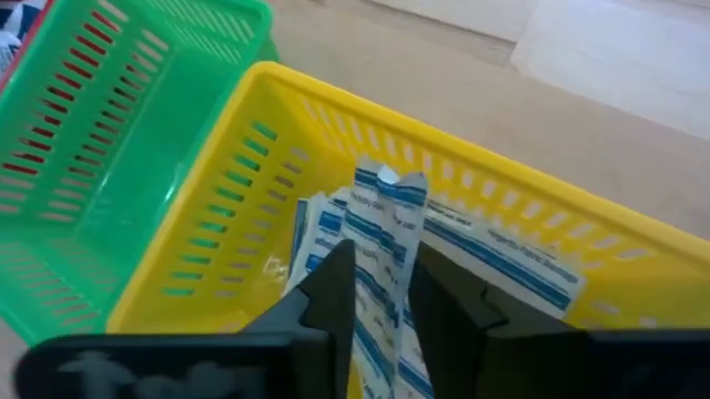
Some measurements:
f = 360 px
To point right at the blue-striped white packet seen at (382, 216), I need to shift 1 millimeter left and 7 millimeters up.
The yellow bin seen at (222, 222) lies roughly 71 millimeters from the fingertips.
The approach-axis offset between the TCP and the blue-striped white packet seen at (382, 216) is 16 millimeters.
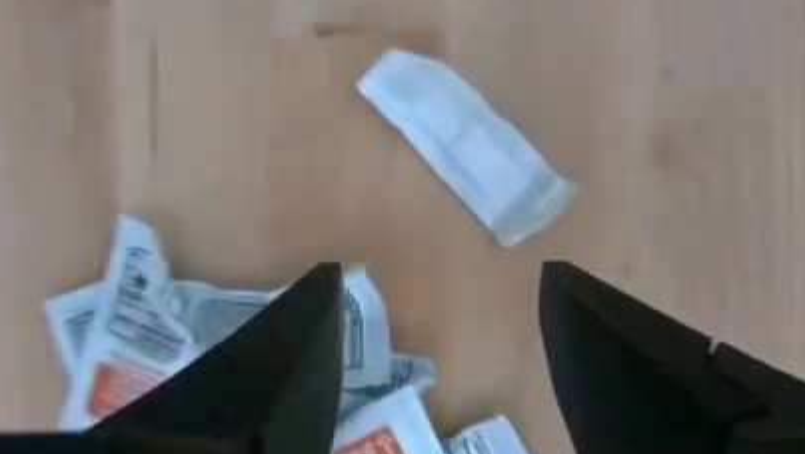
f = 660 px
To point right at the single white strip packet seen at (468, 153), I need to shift 8 millimeters right and 6 millimeters up.
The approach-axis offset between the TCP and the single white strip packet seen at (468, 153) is 60 millimeters.
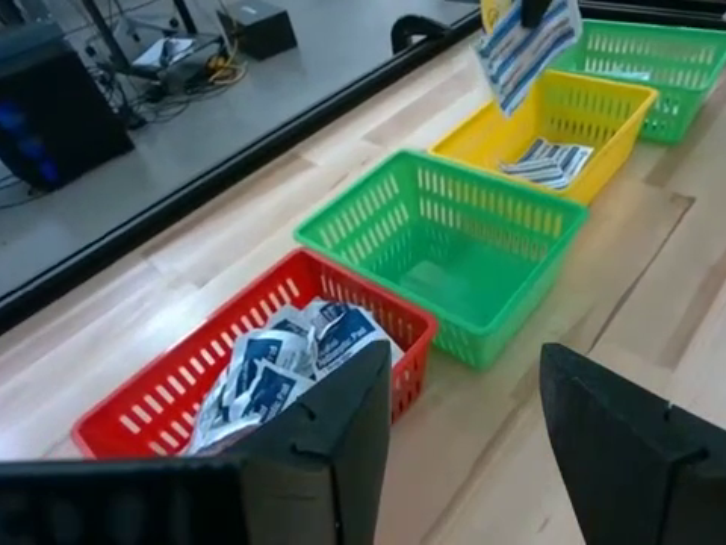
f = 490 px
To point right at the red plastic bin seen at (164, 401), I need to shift 150 millimeters left and 96 millimeters down.
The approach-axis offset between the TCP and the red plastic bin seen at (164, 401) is 125 millimeters.
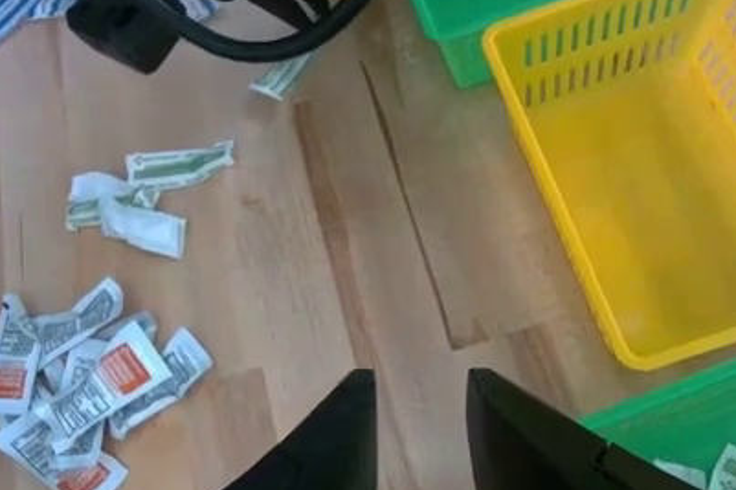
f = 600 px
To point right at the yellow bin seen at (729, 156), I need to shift 148 millimeters right and 22 millimeters up.
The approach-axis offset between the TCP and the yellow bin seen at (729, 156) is 179 millimeters.
